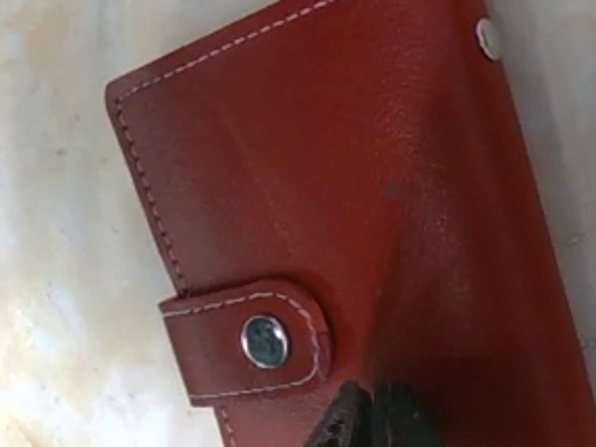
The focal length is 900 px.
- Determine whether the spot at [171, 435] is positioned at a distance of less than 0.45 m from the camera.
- yes
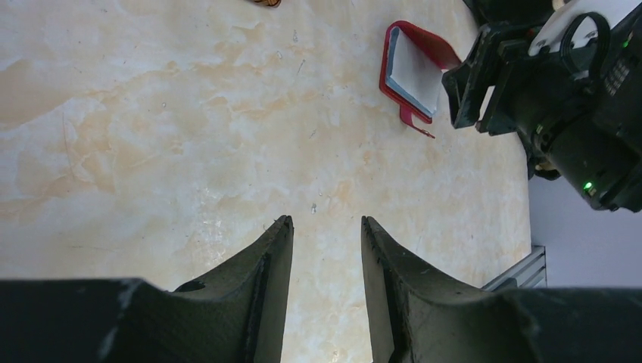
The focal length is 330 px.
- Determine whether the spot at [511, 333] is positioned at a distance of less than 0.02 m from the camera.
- no
